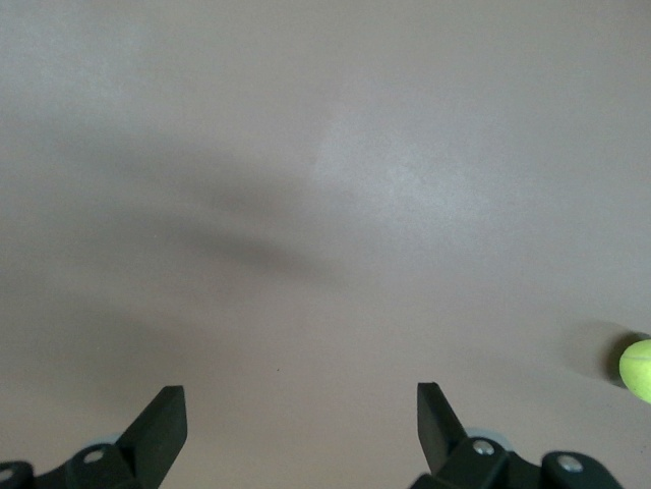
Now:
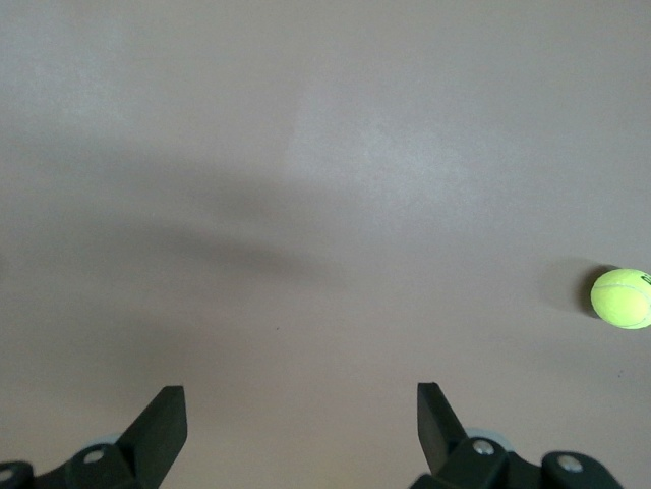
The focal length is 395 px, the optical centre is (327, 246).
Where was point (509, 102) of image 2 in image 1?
[548, 149]
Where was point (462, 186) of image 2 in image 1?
[490, 235]
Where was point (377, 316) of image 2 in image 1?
[386, 364]
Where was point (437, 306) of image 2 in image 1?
[452, 359]
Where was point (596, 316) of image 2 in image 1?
[623, 386]
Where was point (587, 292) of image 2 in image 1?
[615, 359]
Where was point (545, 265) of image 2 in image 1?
[572, 325]
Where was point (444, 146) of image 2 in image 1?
[474, 190]
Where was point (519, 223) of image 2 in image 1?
[547, 279]
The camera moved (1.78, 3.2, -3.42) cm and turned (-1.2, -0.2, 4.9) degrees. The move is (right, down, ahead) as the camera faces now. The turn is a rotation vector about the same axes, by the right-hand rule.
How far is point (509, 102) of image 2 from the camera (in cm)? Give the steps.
Same point in image 1: (548, 149)
Lens distortion: small
Without the rotation = (548, 149) rotated by (1.2, 0.2, -4.9) degrees = (542, 121)
Parallax in x = 542 - 509 = 33 px
Pixels from centre = 542 - 327 = 215 px
Depth = (focal length * move right - pixels from centre * move ahead) / parallax = (395 * 1.78 - 215 * (-3.42)) / 33 = (703.1 - (-735.3)) / 33 = 1438.4 / 33 = 43.6 cm
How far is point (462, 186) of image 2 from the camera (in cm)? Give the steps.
Same point in image 1: (490, 235)
Lens distortion: small
Without the rotation = (490, 235) rotated by (1.2, 0.2, -4.9) degrees = (490, 213)
Parallax in x = 490 - 462 = 28 px
Pixels from centre = 490 - 327 = 163 px
Depth = (focal length * move right - pixels from centre * move ahead) / parallax = (395 * 1.78 - 163 * (-3.42)) / 28 = (703.1 - (-557.46)) / 28 = 1260.56 / 28 = 45.0 cm
